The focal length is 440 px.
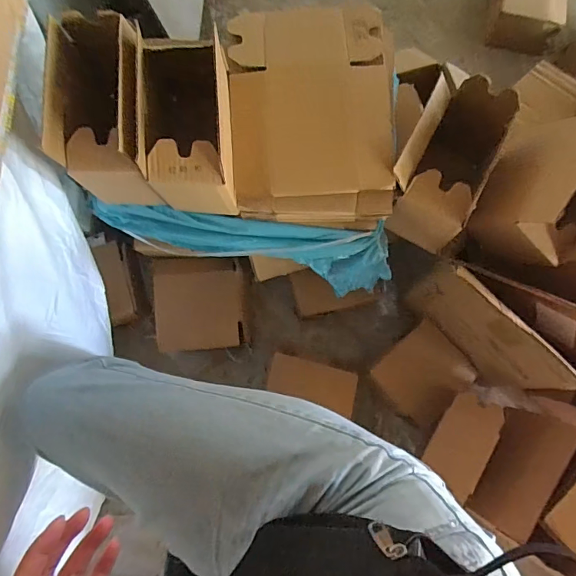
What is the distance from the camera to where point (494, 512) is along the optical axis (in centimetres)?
75.3

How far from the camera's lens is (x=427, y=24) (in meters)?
1.203

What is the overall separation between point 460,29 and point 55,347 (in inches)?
50.22

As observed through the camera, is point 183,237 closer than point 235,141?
No

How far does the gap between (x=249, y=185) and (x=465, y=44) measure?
1012 mm

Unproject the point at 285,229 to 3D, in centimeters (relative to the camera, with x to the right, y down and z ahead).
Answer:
(-0.4, -8.6, 63.7)

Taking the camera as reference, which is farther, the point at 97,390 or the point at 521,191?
the point at 521,191

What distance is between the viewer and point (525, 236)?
1.815 feet

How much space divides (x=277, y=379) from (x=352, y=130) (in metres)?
0.488

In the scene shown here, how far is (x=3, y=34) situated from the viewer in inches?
13.49

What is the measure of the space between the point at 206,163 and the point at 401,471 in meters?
0.391

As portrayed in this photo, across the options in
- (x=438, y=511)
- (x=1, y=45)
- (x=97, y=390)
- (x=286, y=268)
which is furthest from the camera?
(x=286, y=268)

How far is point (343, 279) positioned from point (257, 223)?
0.228 metres

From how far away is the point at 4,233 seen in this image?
50.2 cm

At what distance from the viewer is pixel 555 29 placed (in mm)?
1102

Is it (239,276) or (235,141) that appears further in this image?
(239,276)

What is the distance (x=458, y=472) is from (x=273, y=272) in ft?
1.639

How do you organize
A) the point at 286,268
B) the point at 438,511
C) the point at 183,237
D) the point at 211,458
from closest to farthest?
the point at 438,511
the point at 211,458
the point at 183,237
the point at 286,268

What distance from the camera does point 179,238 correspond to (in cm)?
68.1

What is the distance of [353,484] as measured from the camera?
39.6 cm

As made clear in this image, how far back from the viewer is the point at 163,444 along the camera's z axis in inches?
17.53

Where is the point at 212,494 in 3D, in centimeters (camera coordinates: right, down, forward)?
(-7.2, 19.7, 41.7)

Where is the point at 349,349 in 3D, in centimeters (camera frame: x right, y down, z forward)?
(14.2, 14.0, 100.1)
